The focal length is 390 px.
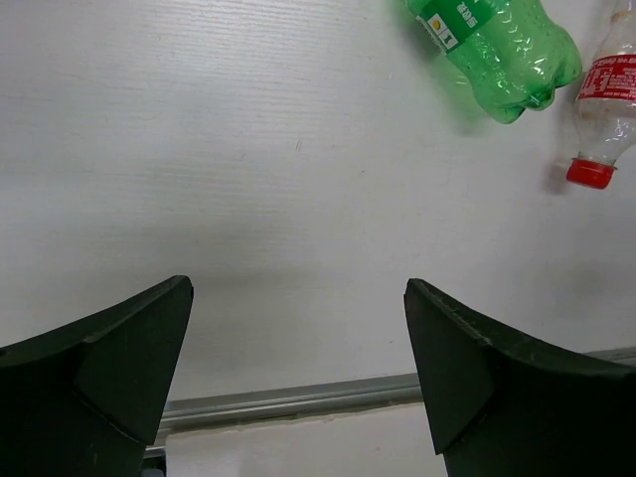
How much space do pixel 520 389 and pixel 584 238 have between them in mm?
387

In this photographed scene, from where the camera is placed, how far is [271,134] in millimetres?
265

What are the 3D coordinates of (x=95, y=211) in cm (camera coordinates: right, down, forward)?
(-13.8, -2.0, 24.9)

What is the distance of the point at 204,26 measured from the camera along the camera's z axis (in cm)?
23.5

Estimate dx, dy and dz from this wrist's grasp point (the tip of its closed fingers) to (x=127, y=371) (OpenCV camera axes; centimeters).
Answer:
(-4.2, 1.7, -4.8)

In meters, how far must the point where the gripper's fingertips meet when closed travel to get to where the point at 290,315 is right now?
0.168

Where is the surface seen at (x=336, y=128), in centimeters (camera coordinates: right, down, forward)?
(1.8, -8.1, 27.6)

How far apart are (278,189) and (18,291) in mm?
184

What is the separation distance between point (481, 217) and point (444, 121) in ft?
0.299

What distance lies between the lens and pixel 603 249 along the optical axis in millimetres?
388

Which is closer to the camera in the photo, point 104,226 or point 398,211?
point 104,226

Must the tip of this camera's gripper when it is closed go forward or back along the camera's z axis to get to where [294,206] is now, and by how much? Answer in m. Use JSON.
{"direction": "forward", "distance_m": 0.136}

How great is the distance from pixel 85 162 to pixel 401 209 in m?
0.224

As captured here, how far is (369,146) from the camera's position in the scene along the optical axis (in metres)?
0.287

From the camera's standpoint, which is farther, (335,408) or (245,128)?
(335,408)

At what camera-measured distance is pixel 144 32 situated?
0.746ft

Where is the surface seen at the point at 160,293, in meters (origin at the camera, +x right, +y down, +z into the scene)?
(-0.048, 0.016, 0.124)

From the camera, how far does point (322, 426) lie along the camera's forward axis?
353 millimetres

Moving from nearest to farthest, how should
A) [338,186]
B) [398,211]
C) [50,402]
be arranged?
[50,402], [338,186], [398,211]

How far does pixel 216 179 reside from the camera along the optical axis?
264mm

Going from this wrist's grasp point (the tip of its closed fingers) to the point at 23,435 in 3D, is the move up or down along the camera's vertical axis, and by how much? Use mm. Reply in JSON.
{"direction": "down", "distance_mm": 16}

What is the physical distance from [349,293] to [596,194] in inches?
10.09

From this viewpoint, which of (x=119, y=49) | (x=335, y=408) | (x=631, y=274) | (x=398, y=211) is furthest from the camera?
(x=631, y=274)

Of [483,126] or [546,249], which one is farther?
[546,249]

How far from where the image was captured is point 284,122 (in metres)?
0.265

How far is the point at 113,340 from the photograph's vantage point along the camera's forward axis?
0.094m

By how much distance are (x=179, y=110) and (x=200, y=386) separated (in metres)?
0.207
